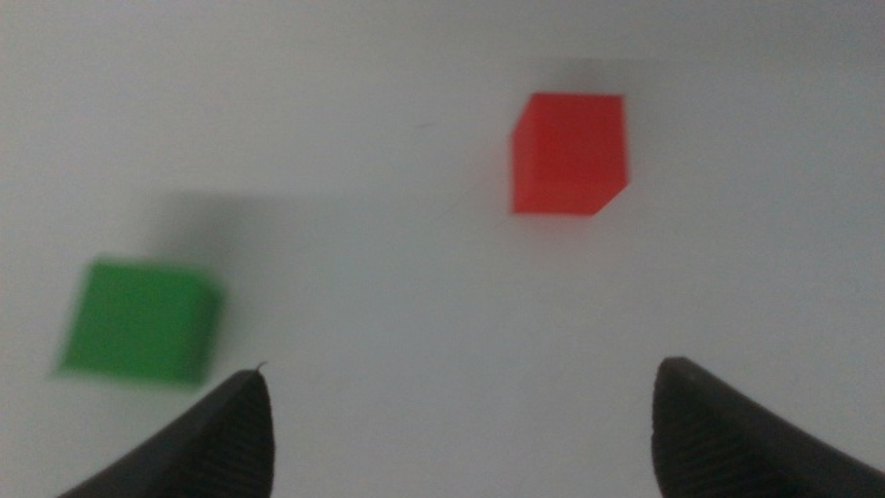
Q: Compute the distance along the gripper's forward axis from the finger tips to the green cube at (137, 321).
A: ~150 mm
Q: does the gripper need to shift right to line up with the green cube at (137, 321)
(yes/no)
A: no
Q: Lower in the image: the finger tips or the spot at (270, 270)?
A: the finger tips
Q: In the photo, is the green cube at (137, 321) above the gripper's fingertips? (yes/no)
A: yes
